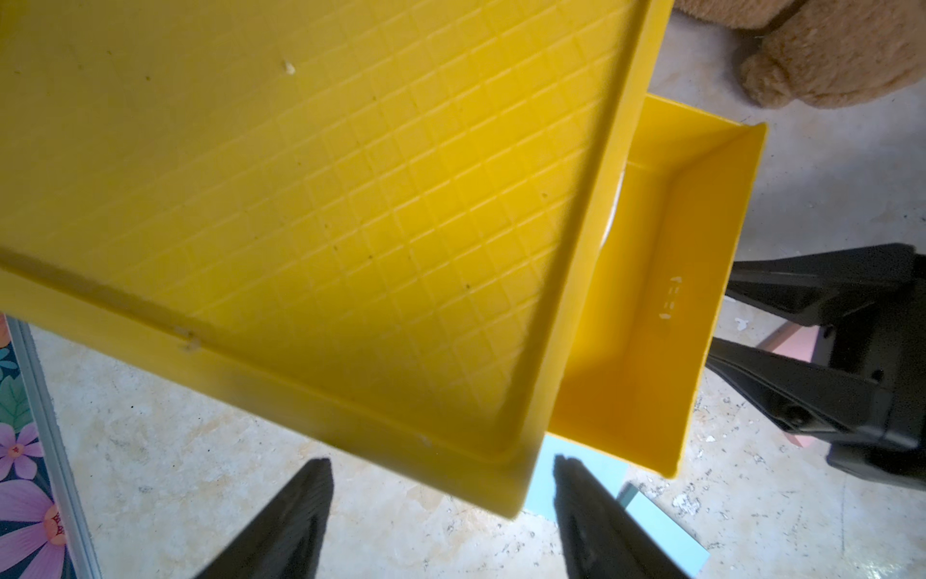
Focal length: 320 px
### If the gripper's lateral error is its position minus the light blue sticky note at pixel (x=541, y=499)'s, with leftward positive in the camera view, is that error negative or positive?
positive

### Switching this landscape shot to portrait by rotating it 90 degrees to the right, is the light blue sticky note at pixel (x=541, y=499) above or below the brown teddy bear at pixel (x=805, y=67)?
above

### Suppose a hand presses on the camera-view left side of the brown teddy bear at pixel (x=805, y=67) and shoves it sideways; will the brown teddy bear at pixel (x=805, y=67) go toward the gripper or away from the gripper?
away from the gripper

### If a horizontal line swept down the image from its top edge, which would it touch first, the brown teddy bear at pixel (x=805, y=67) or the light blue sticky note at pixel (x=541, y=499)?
the brown teddy bear

